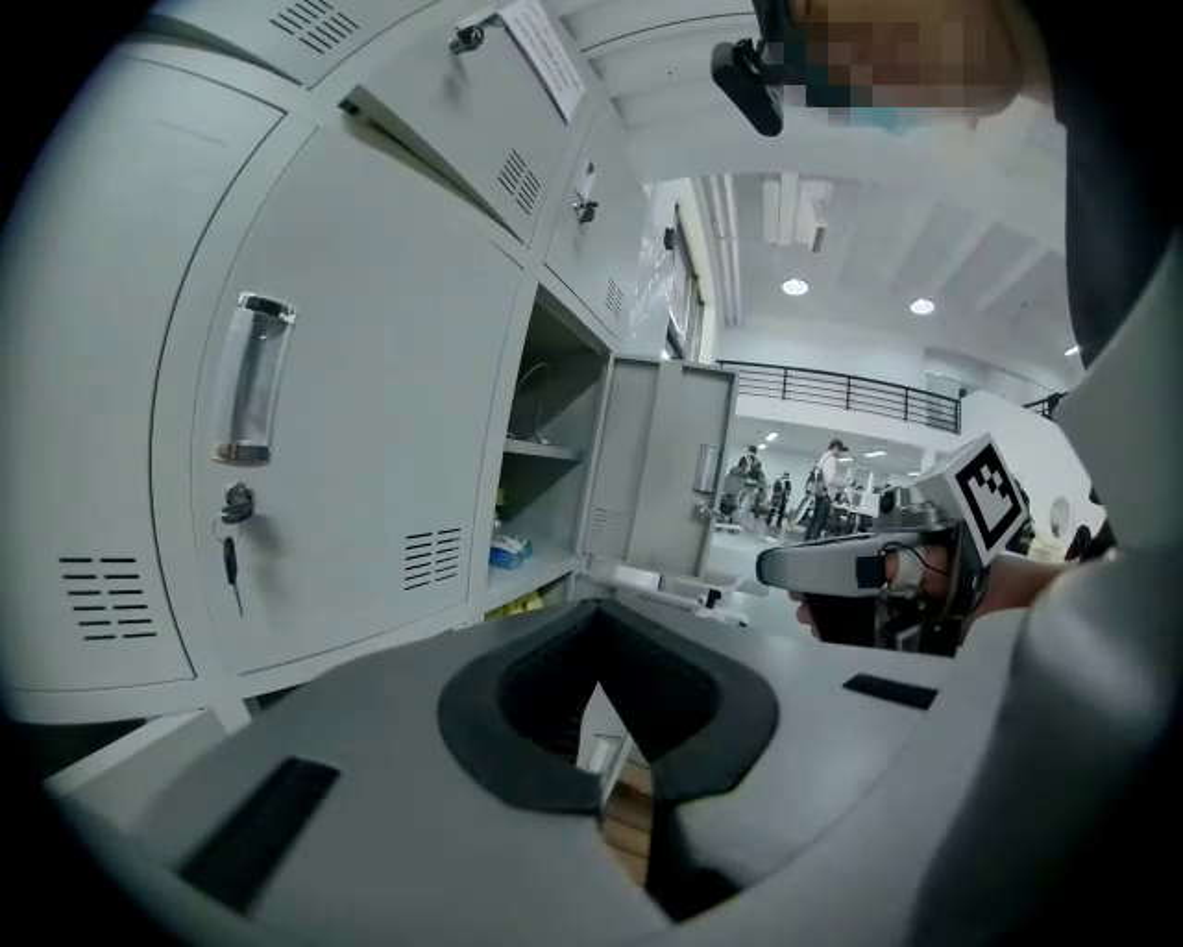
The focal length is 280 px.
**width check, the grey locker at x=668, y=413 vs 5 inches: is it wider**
yes

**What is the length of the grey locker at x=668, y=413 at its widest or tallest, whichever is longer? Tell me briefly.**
About 16.5 inches.

